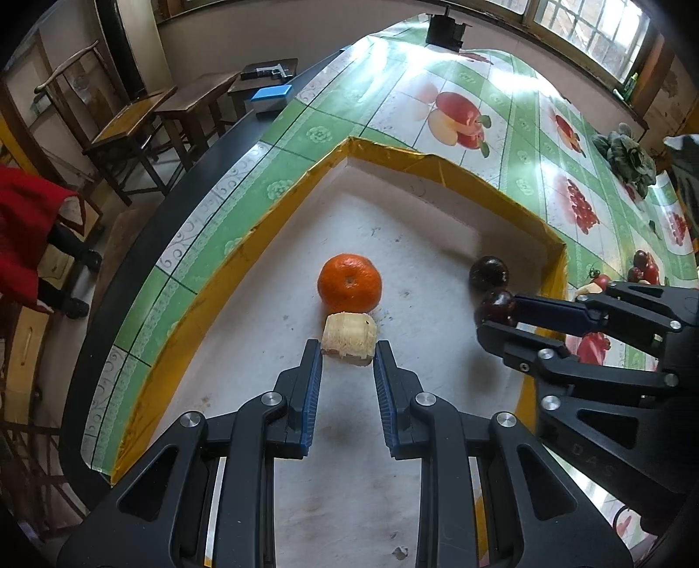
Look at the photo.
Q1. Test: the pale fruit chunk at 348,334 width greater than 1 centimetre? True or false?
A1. true

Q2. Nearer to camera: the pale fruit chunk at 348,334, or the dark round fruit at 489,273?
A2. the pale fruit chunk

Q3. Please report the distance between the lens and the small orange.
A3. about 13.9 centimetres

